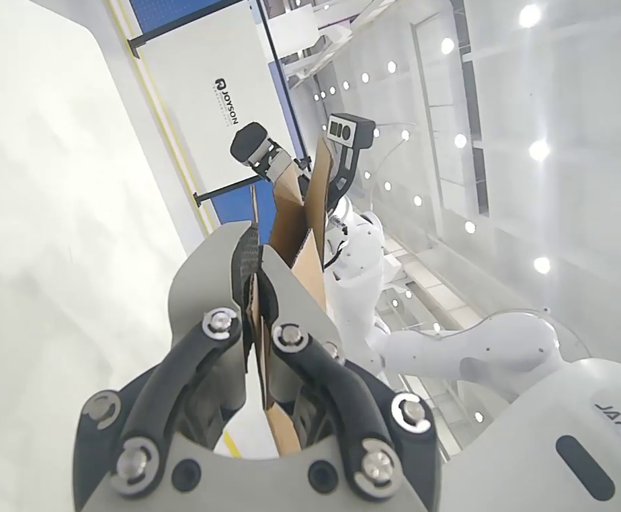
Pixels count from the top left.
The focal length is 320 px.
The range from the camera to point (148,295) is 45.6 centimeters.
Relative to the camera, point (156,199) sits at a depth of 59.2 centimeters.
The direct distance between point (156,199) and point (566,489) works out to 69.9 centimeters.
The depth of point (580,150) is 376.5 centimeters.
